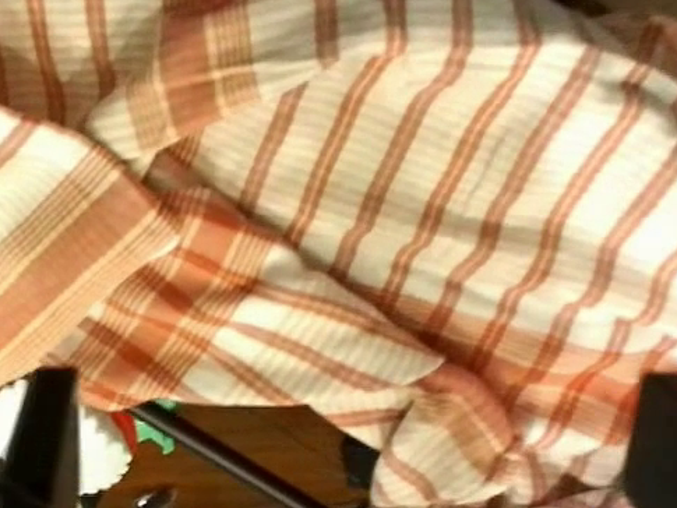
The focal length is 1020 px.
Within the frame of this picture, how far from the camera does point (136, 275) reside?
1.634 ft

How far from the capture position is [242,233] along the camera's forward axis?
486mm

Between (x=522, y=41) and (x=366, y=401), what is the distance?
20.0 cm

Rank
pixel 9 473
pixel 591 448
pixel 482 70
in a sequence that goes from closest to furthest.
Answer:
pixel 9 473 < pixel 482 70 < pixel 591 448

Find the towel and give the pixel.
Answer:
(469, 154)

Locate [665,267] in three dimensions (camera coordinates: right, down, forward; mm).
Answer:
(147, 7, 508)

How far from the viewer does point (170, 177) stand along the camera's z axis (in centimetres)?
48.2

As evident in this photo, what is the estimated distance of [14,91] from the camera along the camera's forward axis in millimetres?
465

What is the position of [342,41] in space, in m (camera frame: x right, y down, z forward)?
(0.000, -0.089, 0.441)

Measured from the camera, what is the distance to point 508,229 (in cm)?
49.9

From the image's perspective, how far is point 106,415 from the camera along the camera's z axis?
928 millimetres

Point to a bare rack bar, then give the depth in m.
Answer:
[232,468], 0.610 m

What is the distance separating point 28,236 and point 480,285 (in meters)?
0.218

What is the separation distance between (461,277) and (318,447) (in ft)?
1.817

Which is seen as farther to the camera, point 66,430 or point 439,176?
point 439,176

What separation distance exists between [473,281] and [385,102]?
0.338ft

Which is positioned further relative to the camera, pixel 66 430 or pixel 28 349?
pixel 28 349

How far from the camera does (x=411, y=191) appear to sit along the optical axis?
48.2 centimetres

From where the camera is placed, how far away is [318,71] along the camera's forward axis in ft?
1.470
